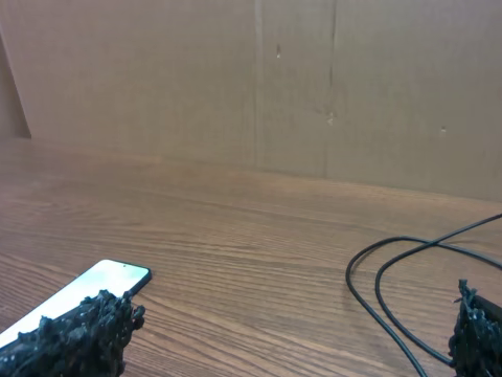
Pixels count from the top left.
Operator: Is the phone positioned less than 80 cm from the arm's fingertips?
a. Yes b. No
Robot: a
